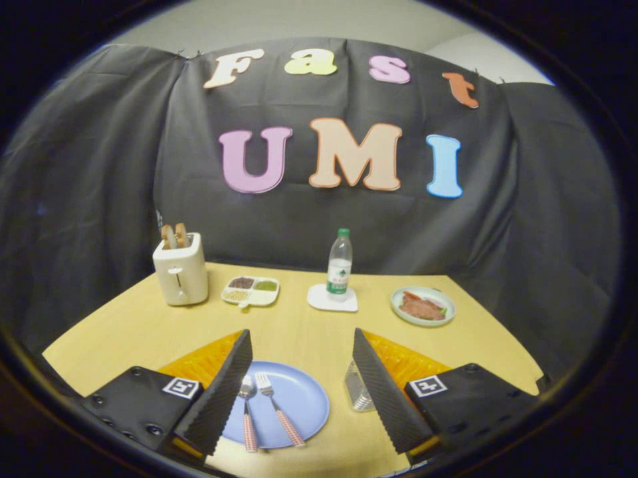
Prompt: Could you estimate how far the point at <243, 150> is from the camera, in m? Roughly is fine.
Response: about 0.75 m

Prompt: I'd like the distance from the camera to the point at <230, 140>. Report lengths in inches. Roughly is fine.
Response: about 29 in

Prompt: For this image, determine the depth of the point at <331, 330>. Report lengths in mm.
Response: about 455 mm

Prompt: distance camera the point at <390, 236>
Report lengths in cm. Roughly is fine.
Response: about 83 cm

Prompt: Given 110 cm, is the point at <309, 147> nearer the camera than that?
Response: yes

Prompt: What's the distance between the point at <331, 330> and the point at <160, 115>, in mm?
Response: about 1218 mm

